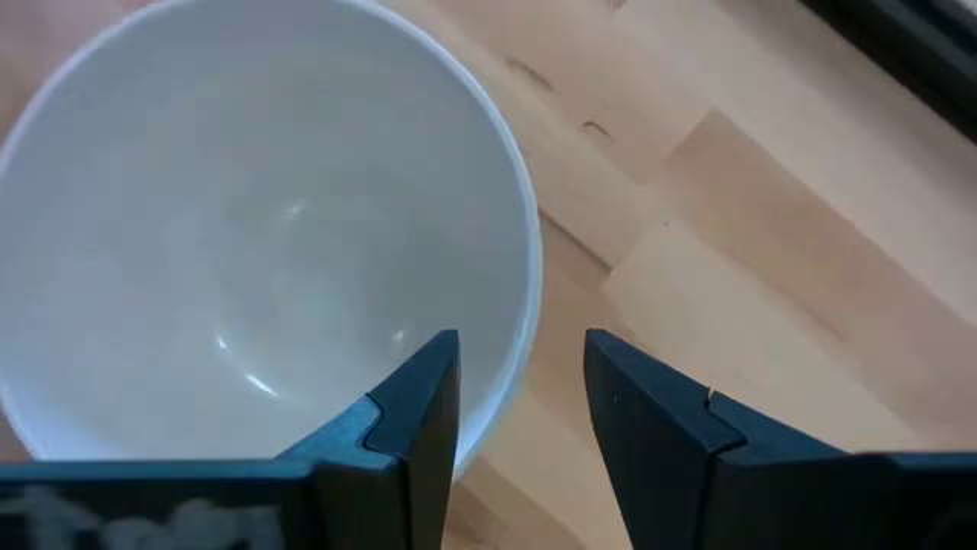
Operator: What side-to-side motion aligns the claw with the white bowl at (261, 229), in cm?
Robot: Maybe 9.7 centimetres left.
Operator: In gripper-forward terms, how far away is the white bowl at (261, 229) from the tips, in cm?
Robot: Something like 8.8 centimetres.
